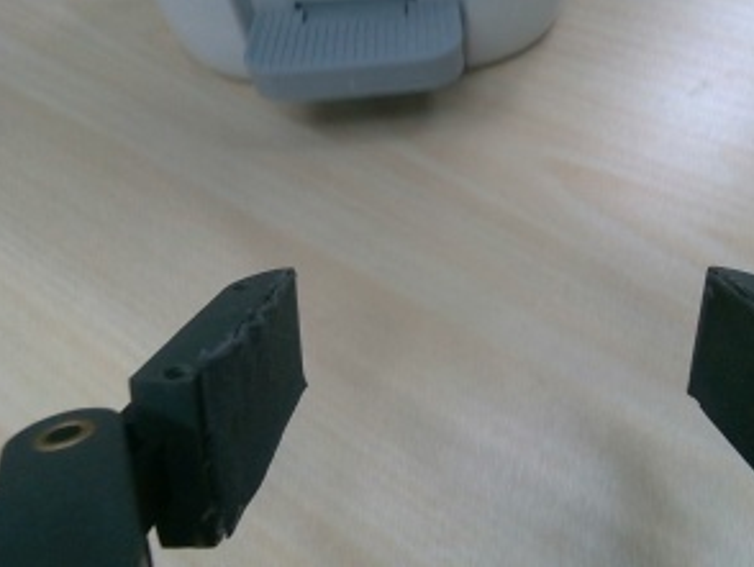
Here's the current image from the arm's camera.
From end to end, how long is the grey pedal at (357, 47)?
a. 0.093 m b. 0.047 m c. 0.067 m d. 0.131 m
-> c.
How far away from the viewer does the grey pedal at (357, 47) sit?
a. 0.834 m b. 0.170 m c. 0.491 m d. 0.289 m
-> b.
